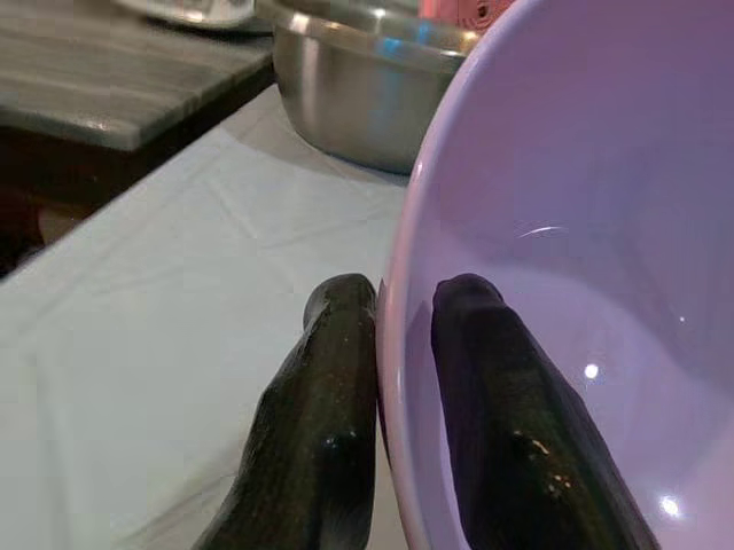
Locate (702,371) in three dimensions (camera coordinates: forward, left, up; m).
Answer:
(0.129, -0.093, -0.029)

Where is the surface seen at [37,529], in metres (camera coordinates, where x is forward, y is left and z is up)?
(0.120, 0.086, -0.068)

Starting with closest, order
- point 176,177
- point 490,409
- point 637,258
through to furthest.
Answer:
1. point 490,409
2. point 637,258
3. point 176,177

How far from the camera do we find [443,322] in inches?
3.09

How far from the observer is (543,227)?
121 millimetres

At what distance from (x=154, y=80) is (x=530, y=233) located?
1.365 ft

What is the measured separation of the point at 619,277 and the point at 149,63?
1.606ft

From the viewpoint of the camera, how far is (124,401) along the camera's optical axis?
15.6 cm

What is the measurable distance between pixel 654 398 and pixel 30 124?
42.5 centimetres

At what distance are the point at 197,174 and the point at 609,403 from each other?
0.268 metres

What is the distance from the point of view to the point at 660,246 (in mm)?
128

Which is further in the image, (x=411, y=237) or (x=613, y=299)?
(x=613, y=299)

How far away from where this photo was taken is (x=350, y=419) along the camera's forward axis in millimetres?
61

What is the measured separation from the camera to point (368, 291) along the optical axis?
0.278 ft

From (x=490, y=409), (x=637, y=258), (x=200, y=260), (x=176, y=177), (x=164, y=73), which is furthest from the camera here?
(x=164, y=73)

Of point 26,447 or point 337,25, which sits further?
point 337,25

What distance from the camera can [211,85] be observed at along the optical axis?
1.464 feet

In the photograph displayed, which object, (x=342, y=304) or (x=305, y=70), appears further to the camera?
(x=305, y=70)

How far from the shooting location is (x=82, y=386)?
157 mm

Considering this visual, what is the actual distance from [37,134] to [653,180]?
0.417 m

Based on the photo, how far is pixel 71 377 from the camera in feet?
0.522

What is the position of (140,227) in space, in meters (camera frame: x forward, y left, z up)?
(0.240, 0.118, 0.021)

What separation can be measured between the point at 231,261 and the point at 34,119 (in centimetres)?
23.8
